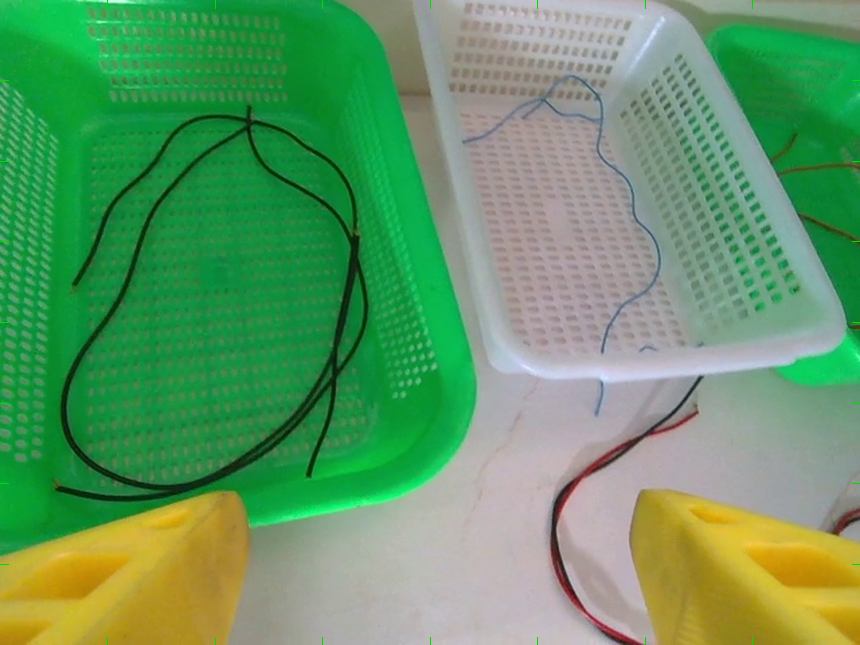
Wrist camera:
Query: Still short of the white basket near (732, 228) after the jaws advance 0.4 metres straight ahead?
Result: No.
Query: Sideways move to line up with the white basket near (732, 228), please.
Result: Right by 0.240 metres.
